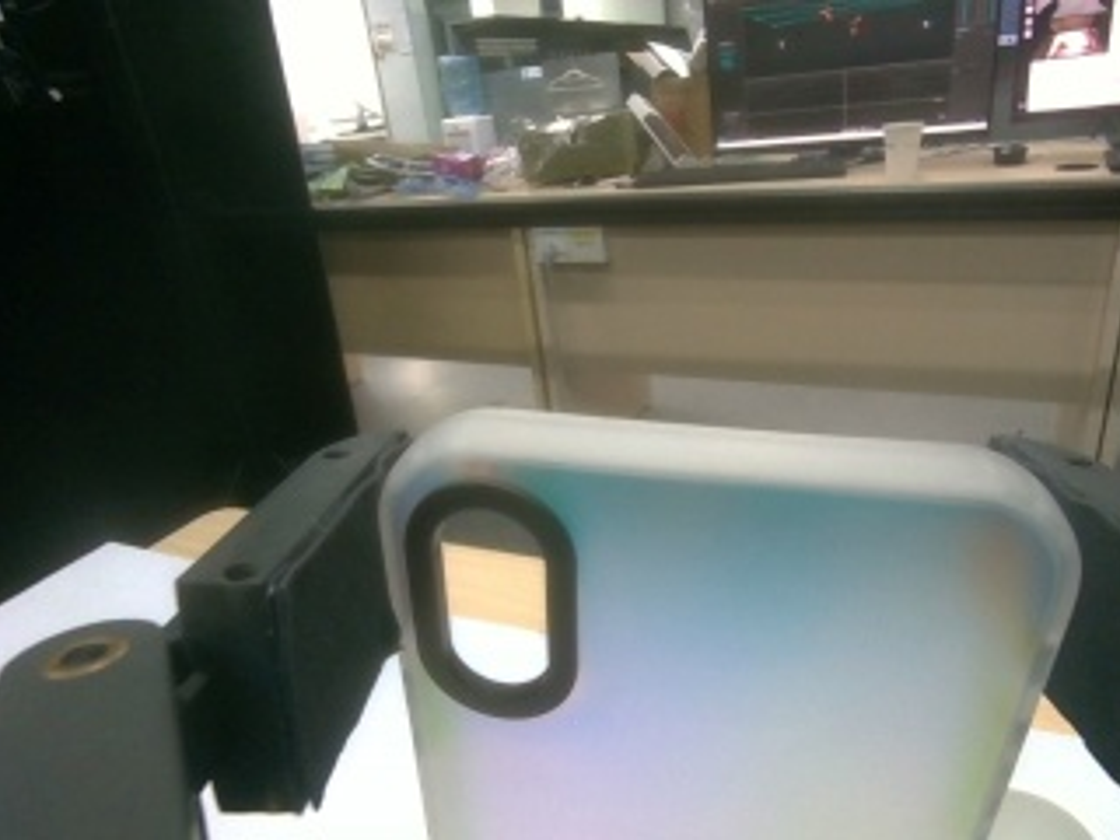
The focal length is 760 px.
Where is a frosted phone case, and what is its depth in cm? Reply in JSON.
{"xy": [810, 586], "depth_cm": 7.7}
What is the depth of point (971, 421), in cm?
210.2
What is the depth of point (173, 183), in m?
1.33
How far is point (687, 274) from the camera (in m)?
1.63
